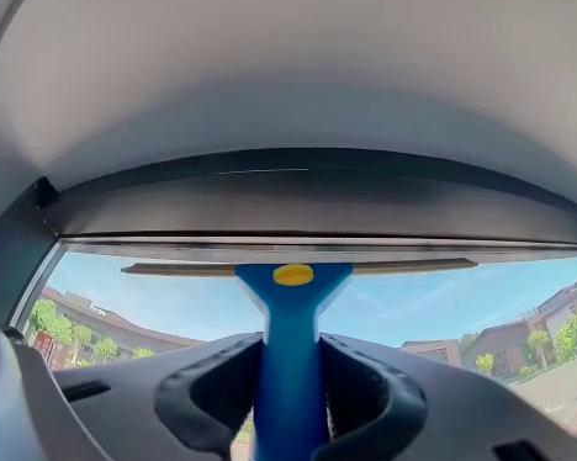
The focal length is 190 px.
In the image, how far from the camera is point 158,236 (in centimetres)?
20.1

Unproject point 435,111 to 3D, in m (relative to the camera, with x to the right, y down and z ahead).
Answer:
(0.131, -0.110, 0.127)

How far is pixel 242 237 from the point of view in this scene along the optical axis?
0.628 feet

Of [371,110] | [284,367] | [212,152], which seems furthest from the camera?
[212,152]

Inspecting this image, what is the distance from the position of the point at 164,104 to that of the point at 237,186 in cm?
10.8

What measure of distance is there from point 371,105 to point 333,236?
12.5 cm

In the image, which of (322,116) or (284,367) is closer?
(284,367)

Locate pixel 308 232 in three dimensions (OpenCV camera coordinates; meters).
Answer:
(0.020, 0.002, 0.183)

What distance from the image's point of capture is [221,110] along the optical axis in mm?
147

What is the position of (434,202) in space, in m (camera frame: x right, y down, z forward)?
(0.155, -0.032, 0.168)

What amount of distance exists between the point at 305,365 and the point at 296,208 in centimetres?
13.5

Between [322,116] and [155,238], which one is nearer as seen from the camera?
[322,116]

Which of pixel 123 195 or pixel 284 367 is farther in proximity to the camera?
pixel 123 195

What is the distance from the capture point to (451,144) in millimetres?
145

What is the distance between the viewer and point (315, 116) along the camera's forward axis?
14.8 cm

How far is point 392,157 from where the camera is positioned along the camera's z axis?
0.551 ft

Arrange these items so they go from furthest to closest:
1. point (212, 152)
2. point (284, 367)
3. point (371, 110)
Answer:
point (212, 152), point (371, 110), point (284, 367)

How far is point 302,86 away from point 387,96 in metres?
0.071

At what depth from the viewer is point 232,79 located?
12.8 centimetres

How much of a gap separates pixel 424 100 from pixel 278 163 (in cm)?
14.7

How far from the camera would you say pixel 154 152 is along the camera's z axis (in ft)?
0.575

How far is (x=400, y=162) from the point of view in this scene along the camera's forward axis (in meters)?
0.168

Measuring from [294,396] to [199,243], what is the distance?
17.9 centimetres
